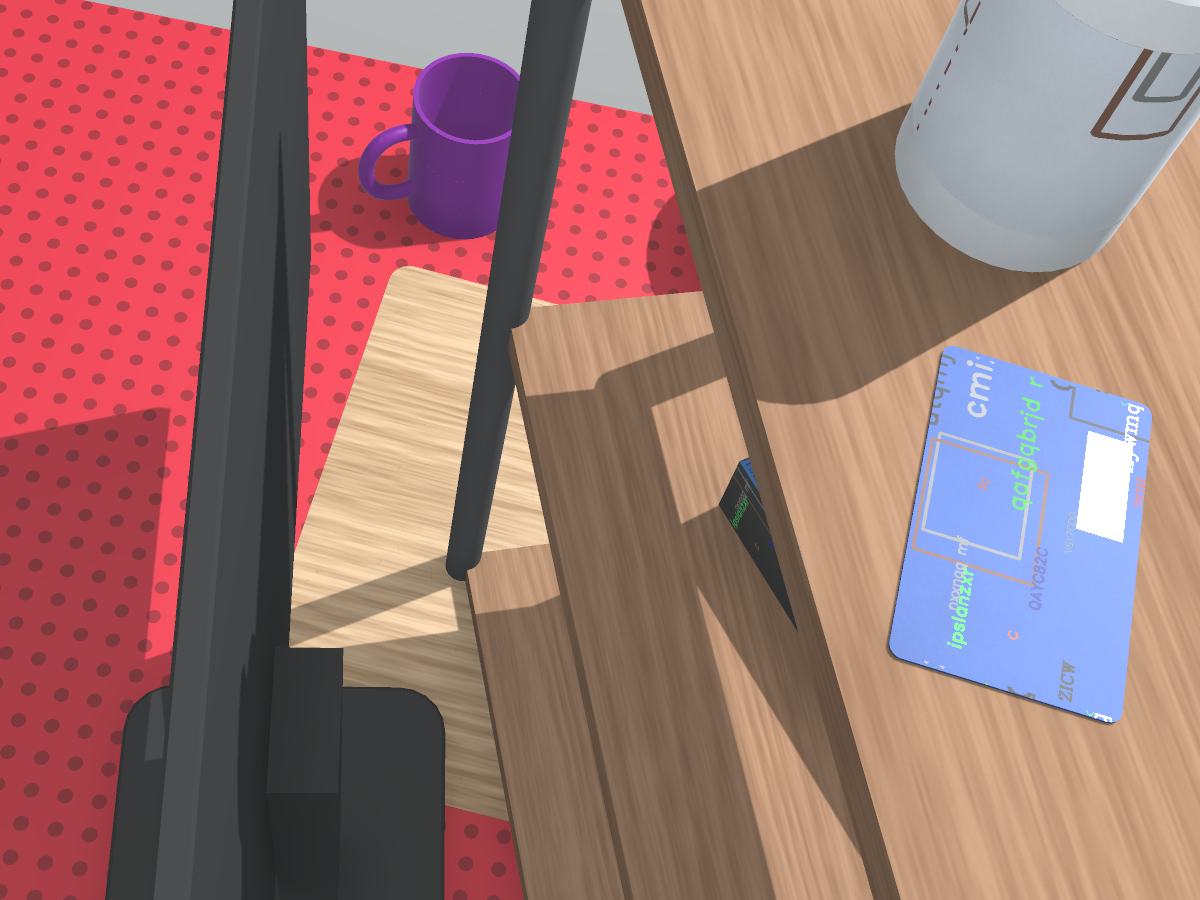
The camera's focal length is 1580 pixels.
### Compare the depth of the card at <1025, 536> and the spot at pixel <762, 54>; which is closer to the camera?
The card at <1025, 536>

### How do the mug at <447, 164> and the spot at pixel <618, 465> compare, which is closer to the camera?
The spot at pixel <618, 465>

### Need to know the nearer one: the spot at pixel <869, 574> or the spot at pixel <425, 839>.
The spot at pixel <869, 574>

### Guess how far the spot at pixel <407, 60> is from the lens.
139.5 cm

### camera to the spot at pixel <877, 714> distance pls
34.2 cm

